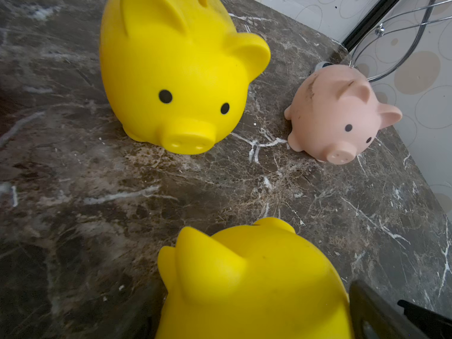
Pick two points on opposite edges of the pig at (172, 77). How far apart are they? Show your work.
True size ≈ 9.5 cm
Edge pixels: (102, 77), (256, 77)
Size in the image = 256 − 102 = 154 px
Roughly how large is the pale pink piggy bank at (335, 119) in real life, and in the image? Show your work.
True size ≈ 10.7 cm
Edge pixels: (300, 85), (365, 148)
Size in the image = √((365 − 300)² + (148 − 85)²) = 91 px
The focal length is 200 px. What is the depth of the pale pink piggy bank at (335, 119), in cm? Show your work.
Depth = focal length × true size / size in the image = 200 × 10.7 / 91 = 23.5 cm
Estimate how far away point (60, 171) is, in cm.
13.4
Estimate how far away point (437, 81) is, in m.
0.541
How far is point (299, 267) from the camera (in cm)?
8.3
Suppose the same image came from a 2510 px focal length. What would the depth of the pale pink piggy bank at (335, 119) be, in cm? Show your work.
Depth = focal length × true size / size in the image = 2510 × 10.7 / 91 = 295.1 cm
